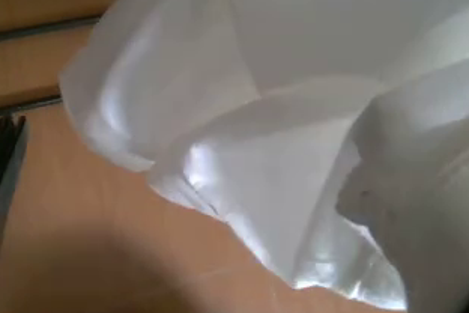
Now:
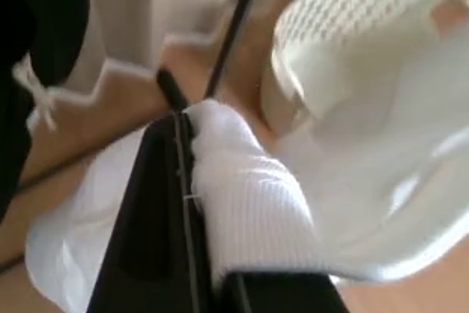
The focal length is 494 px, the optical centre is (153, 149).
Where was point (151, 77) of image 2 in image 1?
out of view
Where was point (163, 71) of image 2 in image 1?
out of view
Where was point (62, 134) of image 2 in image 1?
out of view
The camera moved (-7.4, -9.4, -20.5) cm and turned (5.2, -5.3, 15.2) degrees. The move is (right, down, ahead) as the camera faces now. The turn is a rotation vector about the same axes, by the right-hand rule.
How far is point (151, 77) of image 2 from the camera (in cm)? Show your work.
Same point in image 1: out of view, so can't triangulate
Estimated depth ≈ 144.1 cm
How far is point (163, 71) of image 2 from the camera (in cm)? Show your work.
Same point in image 1: out of view, so can't triangulate
Estimated depth ≈ 142.6 cm
